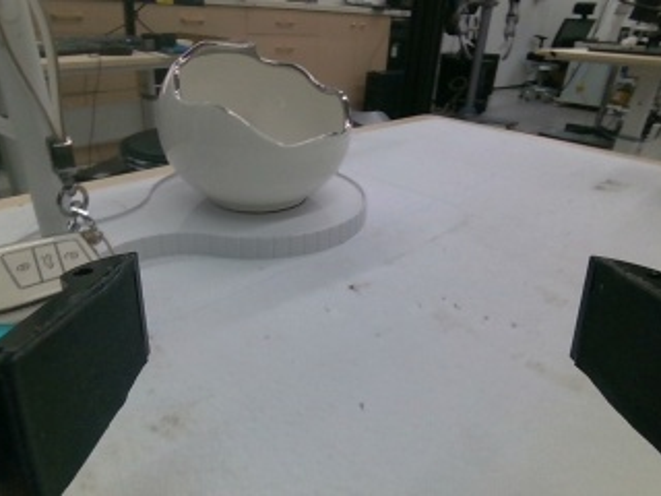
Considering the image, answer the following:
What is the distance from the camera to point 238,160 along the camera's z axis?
273 mm

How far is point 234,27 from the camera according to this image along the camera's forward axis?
2.243 metres

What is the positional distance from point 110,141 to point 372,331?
2098 millimetres

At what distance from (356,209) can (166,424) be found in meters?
0.208

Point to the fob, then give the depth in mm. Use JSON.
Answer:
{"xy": [32, 271], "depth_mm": 234}

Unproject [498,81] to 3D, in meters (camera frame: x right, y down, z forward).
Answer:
(1.445, -1.433, 3.901)

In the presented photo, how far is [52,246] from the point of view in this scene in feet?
0.805

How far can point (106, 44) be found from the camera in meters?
1.378

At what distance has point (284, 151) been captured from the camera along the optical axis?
0.273 metres

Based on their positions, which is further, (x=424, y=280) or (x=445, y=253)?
(x=445, y=253)

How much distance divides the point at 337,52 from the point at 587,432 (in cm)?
285.7

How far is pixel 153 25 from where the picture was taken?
196.7 centimetres

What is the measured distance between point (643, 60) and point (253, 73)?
1.721 metres

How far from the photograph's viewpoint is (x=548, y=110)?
3646 millimetres

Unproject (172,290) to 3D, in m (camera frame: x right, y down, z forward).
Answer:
(-0.089, 0.024, 0.247)

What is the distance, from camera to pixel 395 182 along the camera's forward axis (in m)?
0.435

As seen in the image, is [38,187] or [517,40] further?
[517,40]

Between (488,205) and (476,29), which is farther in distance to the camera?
(476,29)
